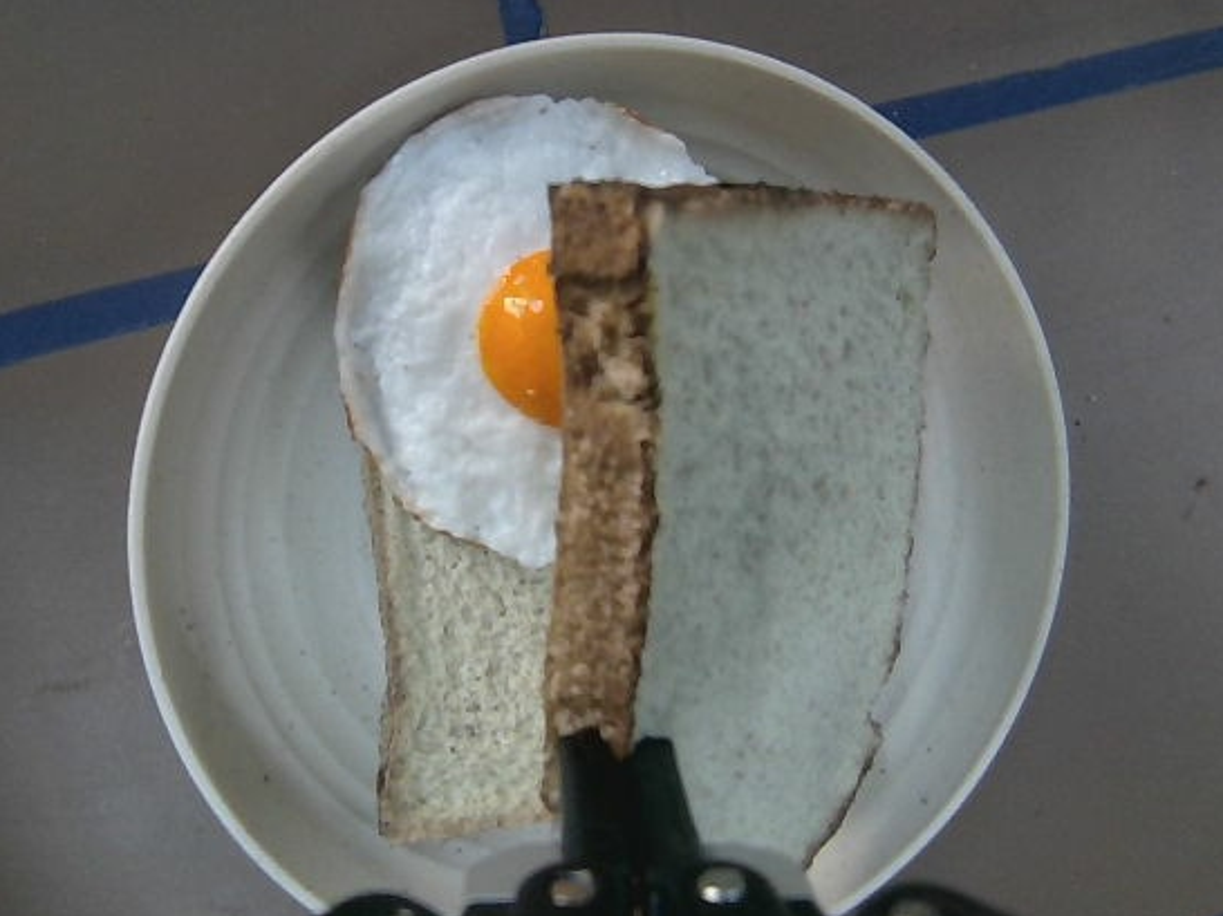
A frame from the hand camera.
Image-space vertical direction needed to move the plate at pixel 251,569 onto the bread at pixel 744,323: up or down?
a: down
b: up
b
With the bread as the reference, is the plate at pixel 251,569 to its left or right in the image?
a: right
b: left
b
